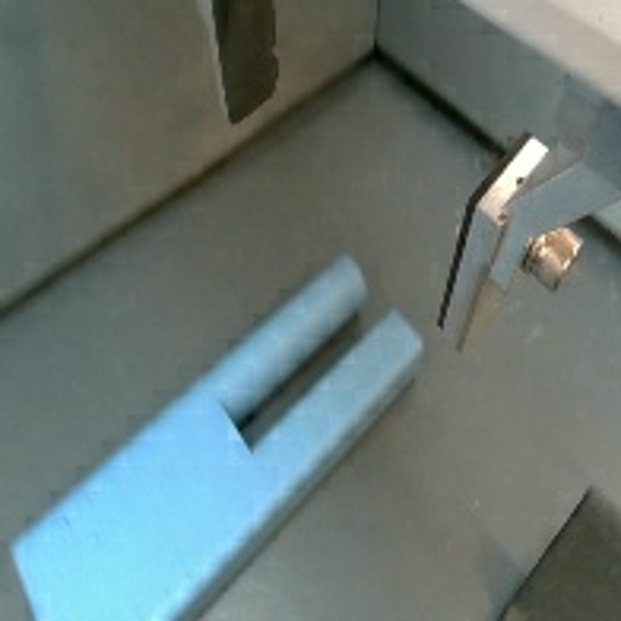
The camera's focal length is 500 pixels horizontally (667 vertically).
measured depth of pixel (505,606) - 18 cm
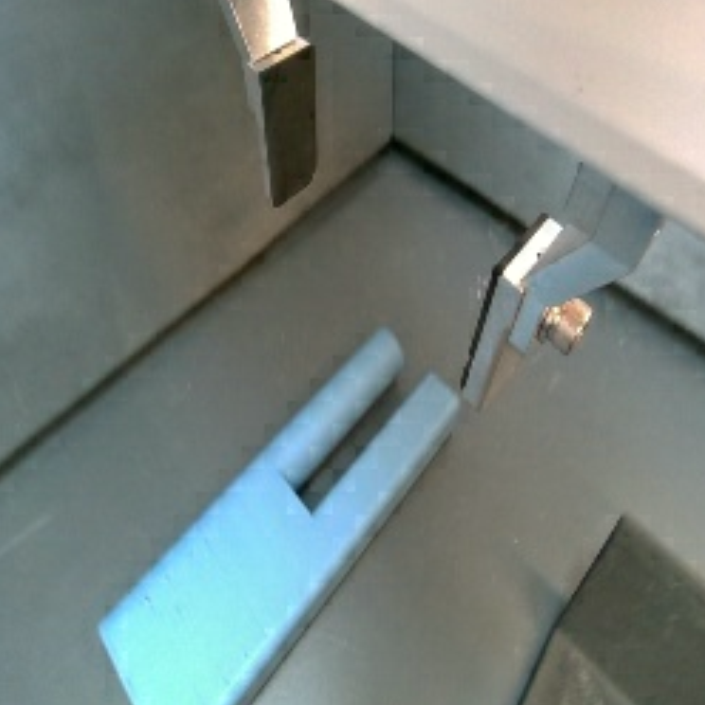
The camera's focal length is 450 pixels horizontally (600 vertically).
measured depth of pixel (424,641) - 17 cm
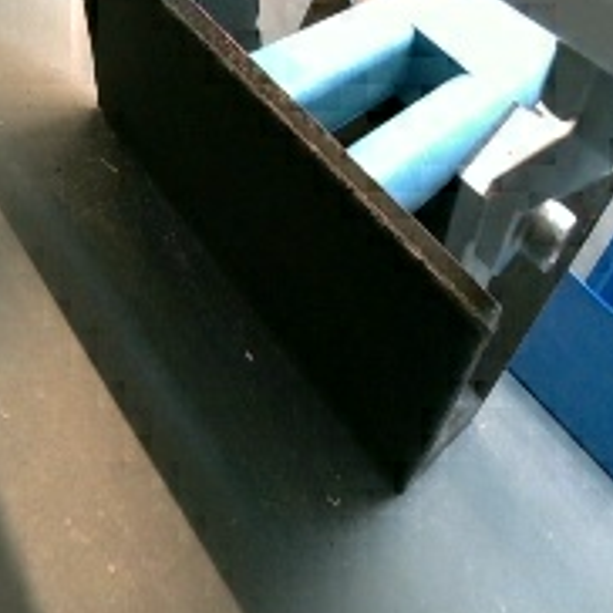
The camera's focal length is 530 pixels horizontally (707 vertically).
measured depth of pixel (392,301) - 9 cm
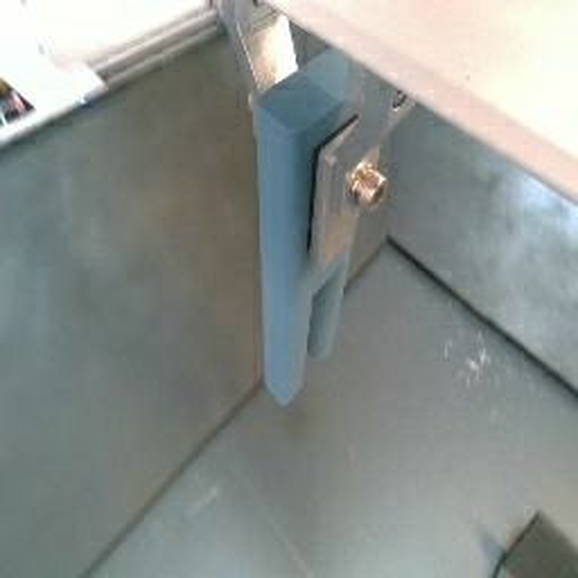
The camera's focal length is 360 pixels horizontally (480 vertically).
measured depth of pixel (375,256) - 40 cm
